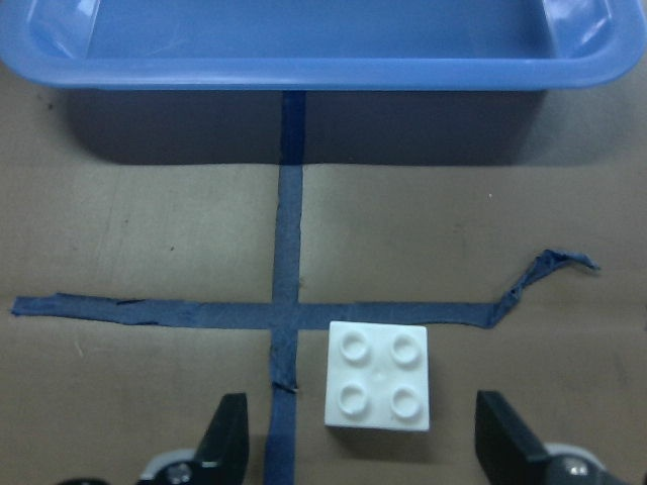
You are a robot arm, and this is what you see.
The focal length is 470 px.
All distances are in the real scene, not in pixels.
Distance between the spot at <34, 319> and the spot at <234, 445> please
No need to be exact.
~4 inches.
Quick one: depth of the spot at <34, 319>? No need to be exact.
~7 inches.
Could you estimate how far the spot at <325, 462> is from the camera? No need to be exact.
~6 inches.
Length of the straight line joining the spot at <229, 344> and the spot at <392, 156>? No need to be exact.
~4 inches.
